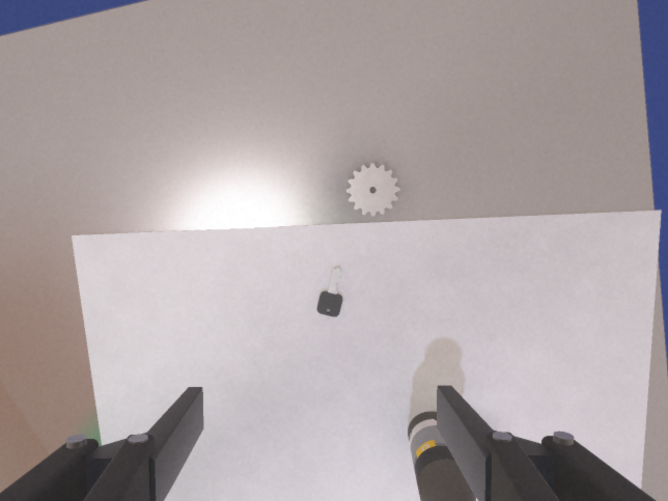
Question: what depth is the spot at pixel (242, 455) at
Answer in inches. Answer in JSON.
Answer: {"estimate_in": 19.5}

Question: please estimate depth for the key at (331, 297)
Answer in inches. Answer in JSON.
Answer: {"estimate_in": 18.0}

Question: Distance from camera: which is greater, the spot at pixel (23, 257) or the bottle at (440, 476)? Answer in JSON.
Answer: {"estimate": "spot at pixel (23, 257)"}

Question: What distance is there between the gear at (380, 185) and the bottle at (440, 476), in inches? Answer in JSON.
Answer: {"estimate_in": 9.6}

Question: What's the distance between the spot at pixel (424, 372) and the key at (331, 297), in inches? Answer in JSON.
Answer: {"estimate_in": 4.6}

